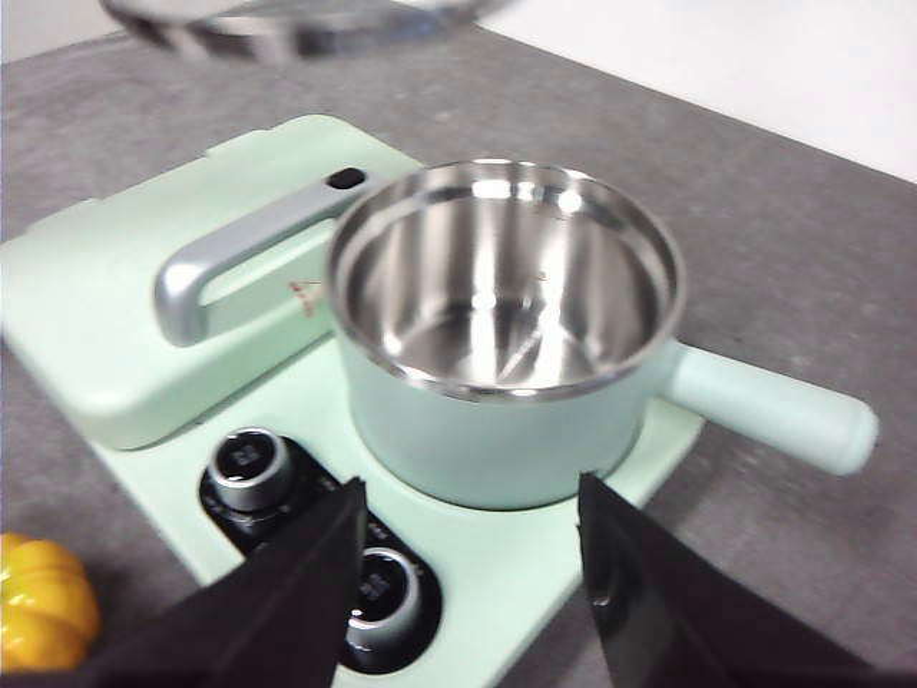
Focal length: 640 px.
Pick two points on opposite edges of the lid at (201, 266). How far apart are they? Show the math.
True size ≈ 25.3 cm
Endpoints: (32, 373), (391, 148)
Apparent size = √((391 - 32)² + (373 - 148)²) = 424 px
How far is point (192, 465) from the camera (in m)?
0.31
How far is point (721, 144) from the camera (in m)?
0.62
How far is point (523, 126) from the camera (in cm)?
64.7
